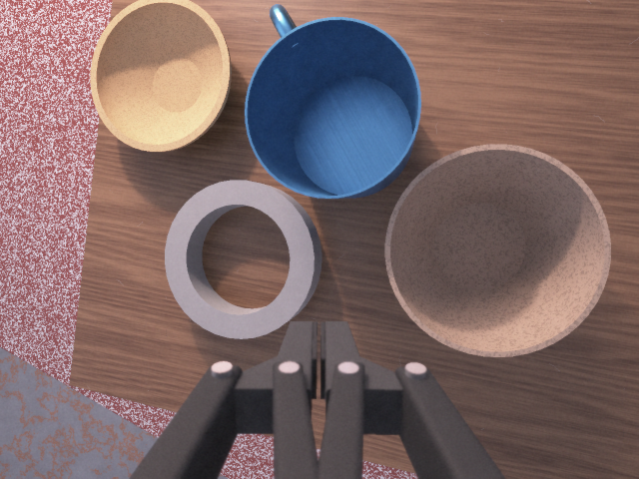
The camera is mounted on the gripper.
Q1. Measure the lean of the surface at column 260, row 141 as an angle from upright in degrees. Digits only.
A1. 3

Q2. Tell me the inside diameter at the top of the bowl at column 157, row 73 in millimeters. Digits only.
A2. 98

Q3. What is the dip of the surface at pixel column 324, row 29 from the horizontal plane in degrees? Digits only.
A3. 87

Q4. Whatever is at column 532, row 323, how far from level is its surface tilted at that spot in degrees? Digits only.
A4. 70

